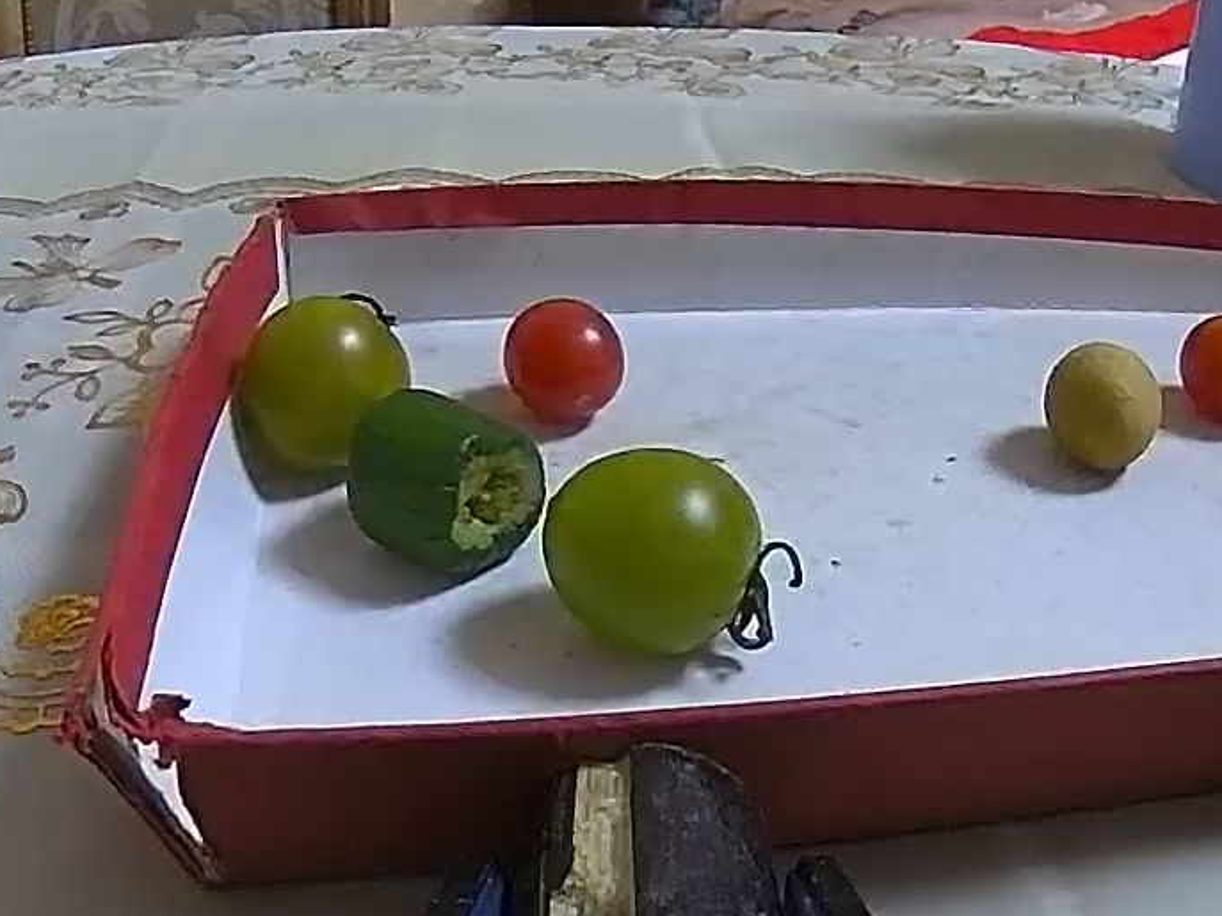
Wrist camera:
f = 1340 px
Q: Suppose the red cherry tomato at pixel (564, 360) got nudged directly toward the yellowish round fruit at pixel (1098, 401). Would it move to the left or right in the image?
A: right
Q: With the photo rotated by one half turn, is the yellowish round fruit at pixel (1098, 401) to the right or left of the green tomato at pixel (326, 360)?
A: left
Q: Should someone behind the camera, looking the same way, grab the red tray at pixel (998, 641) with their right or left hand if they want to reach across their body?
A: left
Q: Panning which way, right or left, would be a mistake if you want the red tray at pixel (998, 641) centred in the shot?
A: left
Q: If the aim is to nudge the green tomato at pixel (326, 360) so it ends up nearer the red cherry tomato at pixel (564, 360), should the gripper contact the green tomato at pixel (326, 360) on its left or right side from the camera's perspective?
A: left
